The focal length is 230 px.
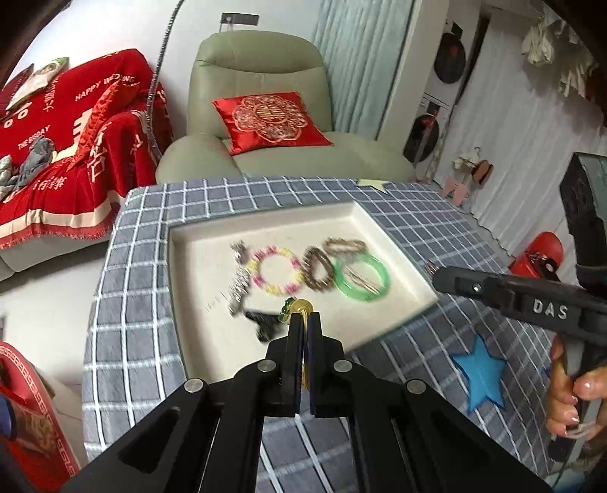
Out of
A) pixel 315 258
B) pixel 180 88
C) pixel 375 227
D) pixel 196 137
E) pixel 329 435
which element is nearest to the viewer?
pixel 329 435

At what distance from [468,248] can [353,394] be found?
1.621 feet

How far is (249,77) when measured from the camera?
0.877m

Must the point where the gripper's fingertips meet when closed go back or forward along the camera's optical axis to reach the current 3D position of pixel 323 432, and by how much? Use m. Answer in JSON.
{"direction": "forward", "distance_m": 0.036}

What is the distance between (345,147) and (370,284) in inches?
31.45

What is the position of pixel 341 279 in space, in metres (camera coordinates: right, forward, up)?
(0.042, 0.275, -0.024)

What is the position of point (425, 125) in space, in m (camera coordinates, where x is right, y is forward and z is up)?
(0.876, 1.347, 0.980)

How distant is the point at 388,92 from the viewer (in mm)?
964

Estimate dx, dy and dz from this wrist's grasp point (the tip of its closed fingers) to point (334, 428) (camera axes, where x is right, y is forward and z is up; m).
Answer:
(0.025, 0.040, -0.117)

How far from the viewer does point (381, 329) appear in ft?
0.823

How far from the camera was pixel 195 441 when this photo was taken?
0.139 feet

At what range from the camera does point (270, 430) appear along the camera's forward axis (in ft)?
0.526

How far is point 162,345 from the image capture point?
191mm

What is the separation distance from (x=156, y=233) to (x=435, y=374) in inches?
16.20

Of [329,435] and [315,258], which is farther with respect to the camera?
[315,258]

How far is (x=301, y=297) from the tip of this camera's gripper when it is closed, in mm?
130

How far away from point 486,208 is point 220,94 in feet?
7.864

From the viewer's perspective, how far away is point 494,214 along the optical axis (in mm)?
1717

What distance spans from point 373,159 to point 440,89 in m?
1.404

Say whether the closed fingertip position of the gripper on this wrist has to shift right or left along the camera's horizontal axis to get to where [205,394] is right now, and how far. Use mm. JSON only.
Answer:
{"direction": "left", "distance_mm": 31}

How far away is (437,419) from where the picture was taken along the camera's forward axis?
4.8cm

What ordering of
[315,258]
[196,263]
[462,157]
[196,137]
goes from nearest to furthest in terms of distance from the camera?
[196,263] → [315,258] → [196,137] → [462,157]

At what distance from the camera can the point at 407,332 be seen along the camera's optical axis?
255mm

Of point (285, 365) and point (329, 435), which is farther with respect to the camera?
point (329, 435)

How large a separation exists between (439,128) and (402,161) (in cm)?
141.4

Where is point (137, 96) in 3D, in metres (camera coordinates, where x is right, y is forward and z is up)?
(-0.846, 0.723, 0.822)

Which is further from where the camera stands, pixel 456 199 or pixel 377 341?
pixel 456 199
